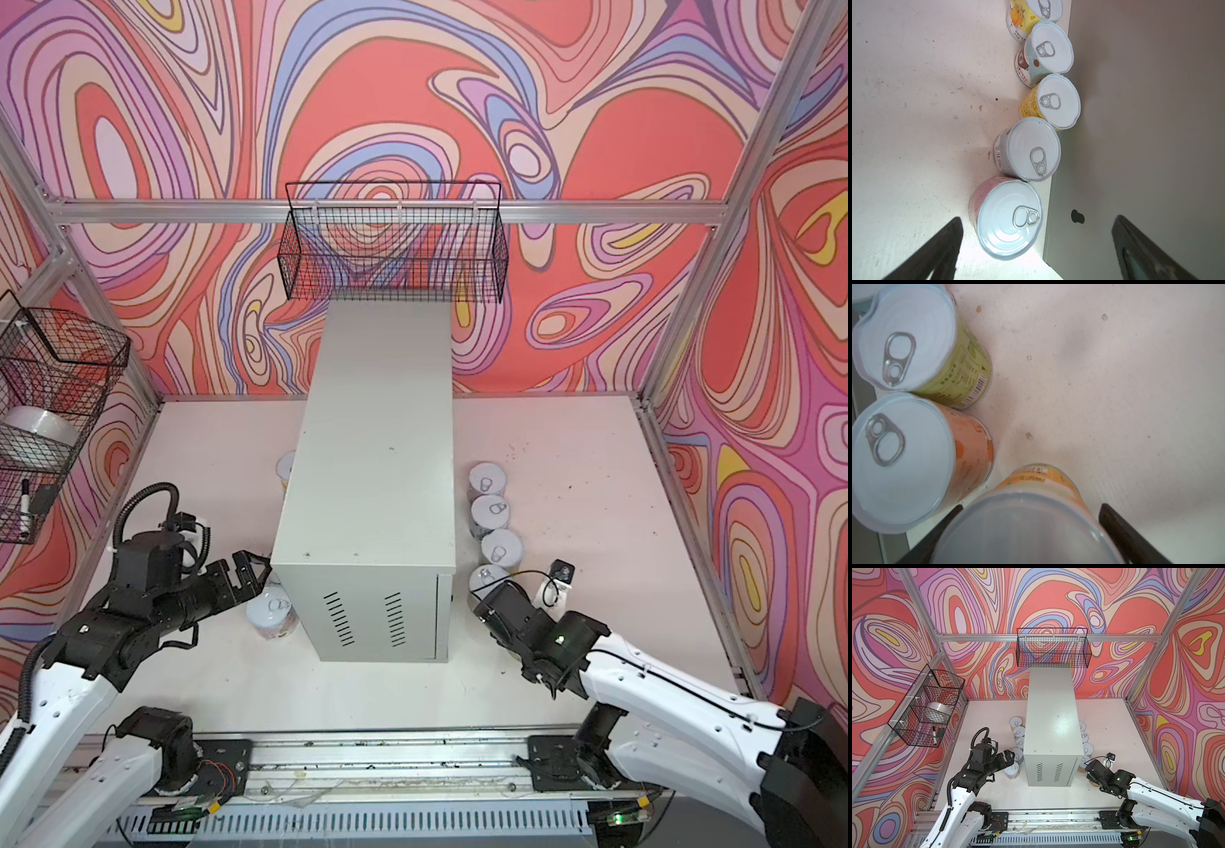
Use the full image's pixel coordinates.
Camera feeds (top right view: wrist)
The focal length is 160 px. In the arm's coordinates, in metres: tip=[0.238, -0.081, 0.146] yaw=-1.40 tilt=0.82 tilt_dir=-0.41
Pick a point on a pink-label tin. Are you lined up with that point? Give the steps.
Pink-label tin: at (1007, 218)
Spot straight below the gripper: (996, 204)
Gap right in the image: about 0.013 m
Gap up in the image: about -0.014 m
Image right, in the arm's axes = (cos(yaw), sin(yaw)) = (cos(-1.40), sin(-1.40)) = (0.170, -0.985)
Image up, in the arm's axes = (-sin(yaw), cos(yaw)) = (0.985, 0.170)
Move = gap right * image right + gap up * image up = 0.013 * (0.170, -0.985) + (-0.014) * (0.985, 0.170) = (-0.012, -0.015) m
Goal = tip + move = (0.238, -0.081) + (-0.012, -0.015) = (0.226, -0.096) m
Length of the move = sqrt((-0.012)^2 + (-0.015)^2) = 0.019 m
Lined up (within 0.02 m)? 0.019 < 0.02, so yes
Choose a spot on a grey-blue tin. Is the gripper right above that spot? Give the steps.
Grey-blue tin: at (1030, 148)
Spot straight below the gripper: (996, 204)
Gap right in the image: about 0.040 m
Gap up in the image: about 0.055 m
Image right, in the arm's axes = (cos(yaw), sin(yaw)) = (cos(-1.40), sin(-1.40)) = (0.170, -0.985)
Image up, in the arm's axes = (-sin(yaw), cos(yaw)) = (0.985, 0.170)
Move = gap right * image right + gap up * image up = 0.040 * (0.170, -0.985) + 0.055 * (0.985, 0.170) = (0.061, -0.030) m
Goal = tip + move = (0.238, -0.081) + (0.061, -0.030) = (0.299, -0.111) m
Length of the move = sqrt(0.061^2 + (-0.030)^2) = 0.068 m
Lined up (within 0.02 m)? 0.068 >= 0.02, so no
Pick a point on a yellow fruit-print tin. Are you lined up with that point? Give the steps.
Yellow fruit-print tin: at (1041, 9)
Spot straight below the gripper: (996, 204)
Gap right in the image: about 0.055 m
Gap up in the image: about 0.247 m
Image right, in the arm's axes = (cos(yaw), sin(yaw)) = (cos(-1.40), sin(-1.40)) = (0.170, -0.985)
Image up, in the arm's axes = (-sin(yaw), cos(yaw)) = (0.985, 0.170)
Move = gap right * image right + gap up * image up = 0.055 * (0.170, -0.985) + 0.247 * (0.985, 0.170) = (0.253, -0.012) m
Goal = tip + move = (0.238, -0.081) + (0.253, -0.012) = (0.491, -0.093) m
Length of the move = sqrt(0.253^2 + (-0.012)^2) = 0.253 m
Lined up (within 0.02 m)? 0.253 >= 0.02, so no
